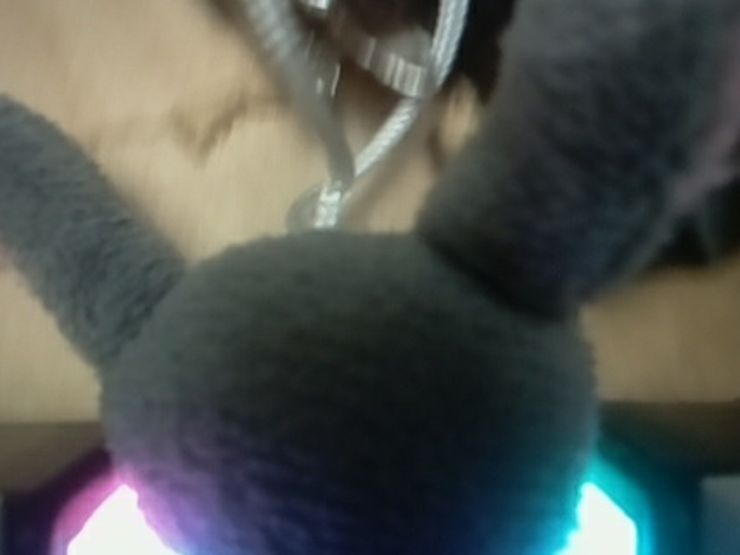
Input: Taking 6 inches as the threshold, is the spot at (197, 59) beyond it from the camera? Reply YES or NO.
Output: NO
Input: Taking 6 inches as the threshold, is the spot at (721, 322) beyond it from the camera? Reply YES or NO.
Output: NO
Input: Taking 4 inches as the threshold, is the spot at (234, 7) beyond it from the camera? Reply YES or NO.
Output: NO
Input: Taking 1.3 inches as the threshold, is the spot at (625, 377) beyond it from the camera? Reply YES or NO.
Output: YES
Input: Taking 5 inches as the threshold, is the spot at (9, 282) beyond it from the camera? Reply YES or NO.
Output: NO
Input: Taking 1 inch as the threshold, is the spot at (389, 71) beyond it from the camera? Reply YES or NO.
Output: YES
